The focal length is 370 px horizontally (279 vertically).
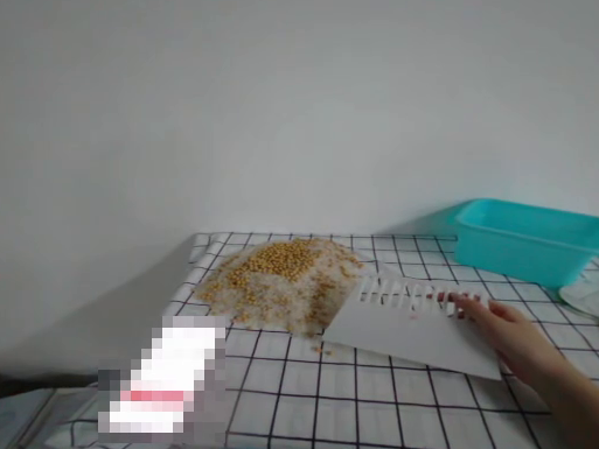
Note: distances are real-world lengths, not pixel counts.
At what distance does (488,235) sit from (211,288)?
40.7cm

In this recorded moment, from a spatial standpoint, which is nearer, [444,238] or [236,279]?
[236,279]

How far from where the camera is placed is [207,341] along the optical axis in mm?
432

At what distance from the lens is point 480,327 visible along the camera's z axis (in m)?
0.371

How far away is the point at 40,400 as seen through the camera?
967mm

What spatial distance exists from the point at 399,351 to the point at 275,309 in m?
0.162

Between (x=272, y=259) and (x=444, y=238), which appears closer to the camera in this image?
(x=272, y=259)

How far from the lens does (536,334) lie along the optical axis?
342mm

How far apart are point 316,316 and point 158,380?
0.659ft

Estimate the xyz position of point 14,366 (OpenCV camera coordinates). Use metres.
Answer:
(-0.787, 0.524, 1.018)

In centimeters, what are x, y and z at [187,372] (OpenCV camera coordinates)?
(-12.5, 22.0, 41.0)

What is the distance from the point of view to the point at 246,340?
1.417 ft

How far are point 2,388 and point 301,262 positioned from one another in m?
1.139

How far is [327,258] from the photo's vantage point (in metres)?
0.567

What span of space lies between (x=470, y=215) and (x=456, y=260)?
0.321ft

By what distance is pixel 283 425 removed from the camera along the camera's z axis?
0.328 meters

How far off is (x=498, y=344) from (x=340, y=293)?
19.9 centimetres

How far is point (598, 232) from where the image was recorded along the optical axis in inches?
19.71

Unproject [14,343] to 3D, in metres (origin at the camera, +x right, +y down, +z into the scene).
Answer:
(-0.779, 0.435, 1.010)

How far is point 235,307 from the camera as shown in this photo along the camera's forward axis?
48.3 cm
